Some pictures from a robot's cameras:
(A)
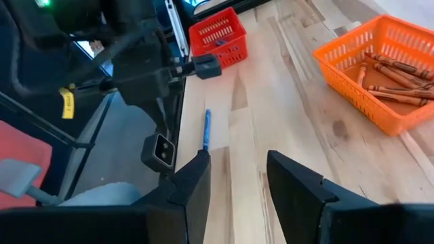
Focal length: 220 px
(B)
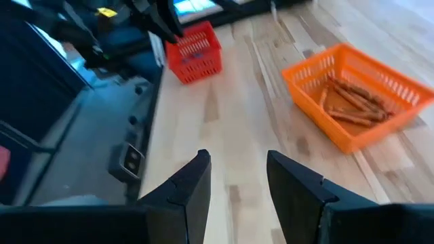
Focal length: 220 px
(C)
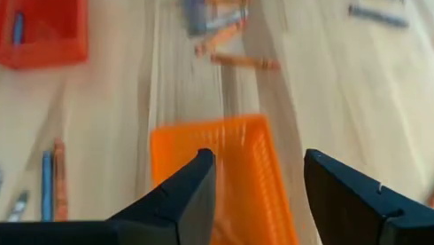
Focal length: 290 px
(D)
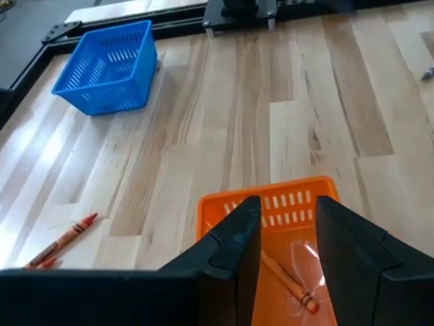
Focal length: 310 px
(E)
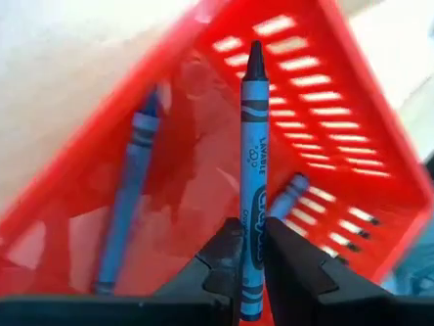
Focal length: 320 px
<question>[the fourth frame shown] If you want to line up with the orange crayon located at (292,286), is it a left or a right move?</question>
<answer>Right, judging by the image.</answer>
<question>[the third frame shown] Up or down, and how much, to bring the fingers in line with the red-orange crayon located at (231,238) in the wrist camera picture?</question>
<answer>The red-orange crayon located at (231,238) is 161 millimetres down.</answer>
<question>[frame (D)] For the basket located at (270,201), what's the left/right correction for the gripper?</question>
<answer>5 millimetres to the left, approximately.</answer>
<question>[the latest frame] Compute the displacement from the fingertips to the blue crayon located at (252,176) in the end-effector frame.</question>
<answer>Approximately 2 millimetres to the left, 24 millimetres up and 9 millimetres back.</answer>
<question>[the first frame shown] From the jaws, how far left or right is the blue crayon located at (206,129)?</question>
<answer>I'd say 36 millimetres to the left.</answer>
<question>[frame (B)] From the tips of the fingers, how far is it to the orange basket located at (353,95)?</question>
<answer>Roughly 292 millimetres.</answer>
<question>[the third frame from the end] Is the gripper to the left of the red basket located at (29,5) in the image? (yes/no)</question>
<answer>no</answer>
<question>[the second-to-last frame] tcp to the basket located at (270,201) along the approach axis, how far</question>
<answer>138 millimetres or so.</answer>
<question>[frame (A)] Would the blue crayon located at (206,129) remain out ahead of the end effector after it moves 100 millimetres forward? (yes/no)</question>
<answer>yes</answer>
